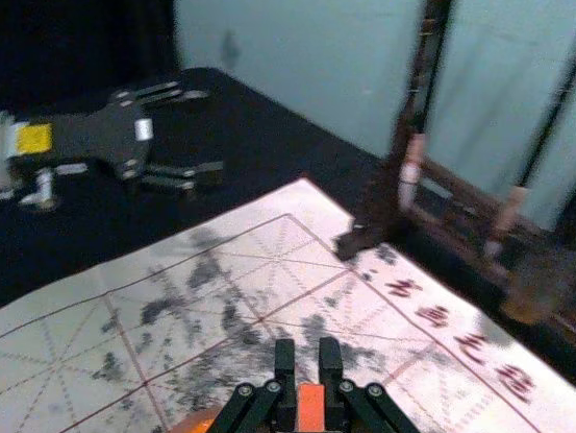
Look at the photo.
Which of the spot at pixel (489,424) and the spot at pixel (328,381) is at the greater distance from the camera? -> The spot at pixel (489,424)
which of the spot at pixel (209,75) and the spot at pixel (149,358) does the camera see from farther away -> The spot at pixel (209,75)
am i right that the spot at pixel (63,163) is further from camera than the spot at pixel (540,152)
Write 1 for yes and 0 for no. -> 1
